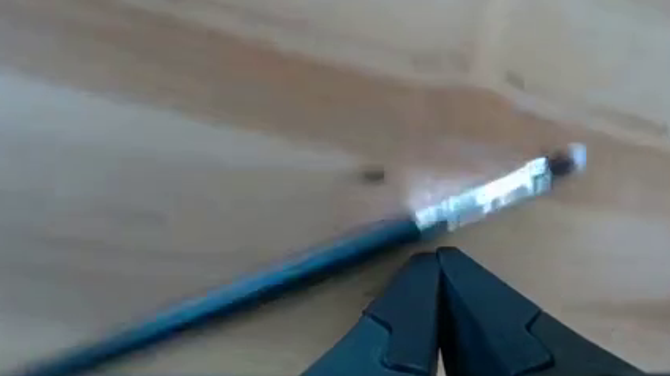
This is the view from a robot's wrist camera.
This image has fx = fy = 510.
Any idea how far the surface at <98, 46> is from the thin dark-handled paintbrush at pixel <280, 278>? My estimate is 5.1 cm.
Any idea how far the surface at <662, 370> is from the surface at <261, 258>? My estimate is 10.6 cm.
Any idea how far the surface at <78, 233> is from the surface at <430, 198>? My estimate is 6.3 cm.
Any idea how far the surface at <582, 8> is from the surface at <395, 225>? My estimate is 5.6 cm.
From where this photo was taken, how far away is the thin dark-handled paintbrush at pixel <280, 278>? Maybe 10.0 cm.
